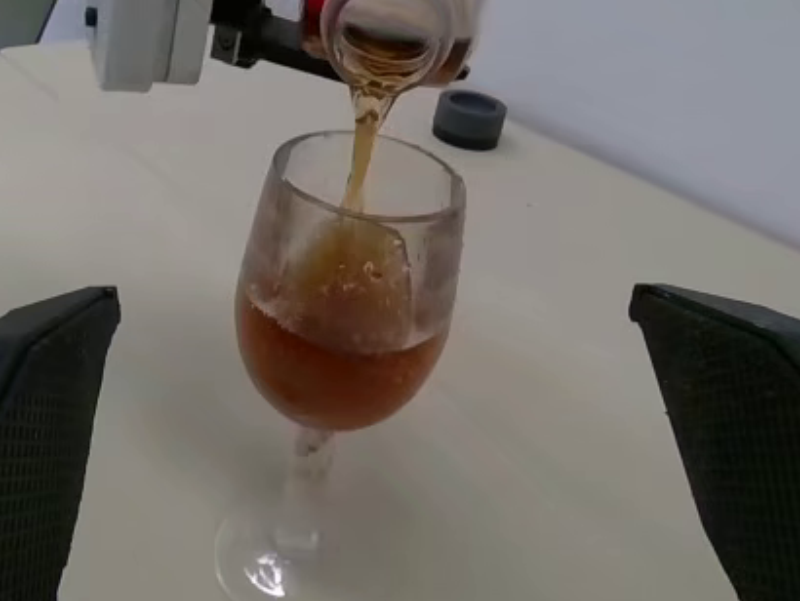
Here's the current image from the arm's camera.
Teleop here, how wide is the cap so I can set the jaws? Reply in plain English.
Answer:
The cap measures 0.058 metres across.
